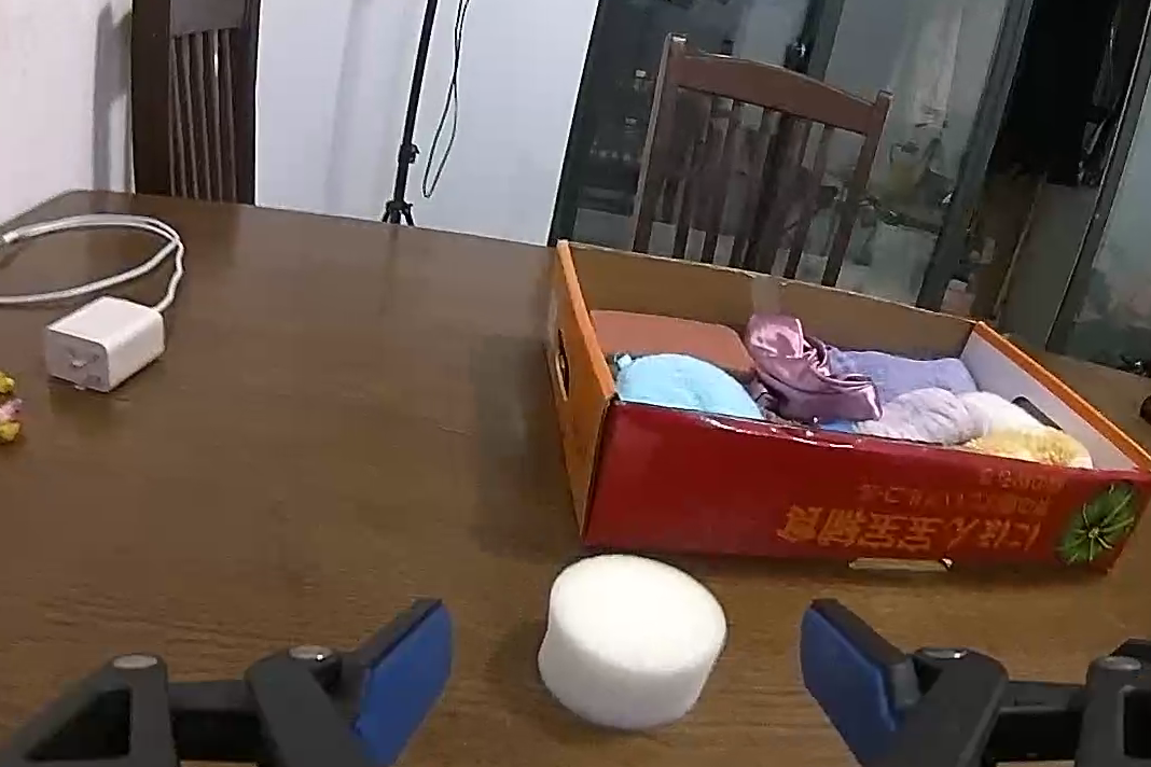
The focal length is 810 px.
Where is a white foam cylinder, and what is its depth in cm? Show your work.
Location: (633, 641)
Endpoints: (545, 628), (718, 660)
Apparent size = √((718 − 545)² + (660 − 628)²) = 176 px
Physical size ≈ 5.7 cm
Distance = focal length × physical size / apparent size = 810 × 5.7 / 176 = 26.2 cm
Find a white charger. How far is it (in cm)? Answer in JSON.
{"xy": [105, 350], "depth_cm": 34.5}
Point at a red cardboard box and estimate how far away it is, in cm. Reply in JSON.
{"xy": [848, 496], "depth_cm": 34.7}
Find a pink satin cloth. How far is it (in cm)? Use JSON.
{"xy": [794, 366], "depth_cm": 45.0}
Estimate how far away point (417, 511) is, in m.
0.337
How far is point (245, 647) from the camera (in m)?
0.245
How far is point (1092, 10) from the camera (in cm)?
224.0
